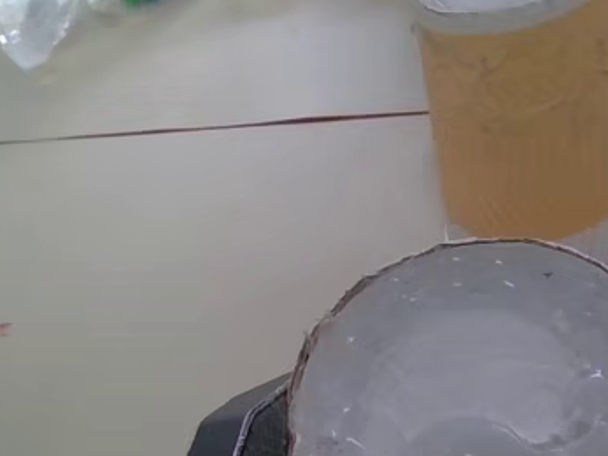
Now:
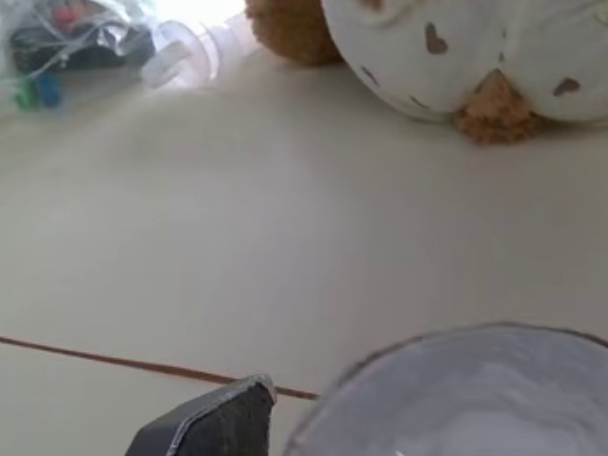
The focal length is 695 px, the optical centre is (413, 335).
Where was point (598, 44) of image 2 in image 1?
out of view
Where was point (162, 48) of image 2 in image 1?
out of view
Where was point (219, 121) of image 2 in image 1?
out of view
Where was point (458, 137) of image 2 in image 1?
out of view
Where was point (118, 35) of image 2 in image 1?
out of view
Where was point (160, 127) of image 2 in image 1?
out of view
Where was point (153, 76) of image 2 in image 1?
out of view
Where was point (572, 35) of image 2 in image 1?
out of view
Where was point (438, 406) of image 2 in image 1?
out of view
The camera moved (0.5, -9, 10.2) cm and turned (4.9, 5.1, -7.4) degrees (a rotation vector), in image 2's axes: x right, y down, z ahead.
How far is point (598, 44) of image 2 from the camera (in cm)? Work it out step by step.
In image 1: out of view, so can't triangulate
Estimated depth ≈ 24.5 cm
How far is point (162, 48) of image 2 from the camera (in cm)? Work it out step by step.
In image 1: out of view, so can't triangulate
Estimated depth ≈ 39.3 cm
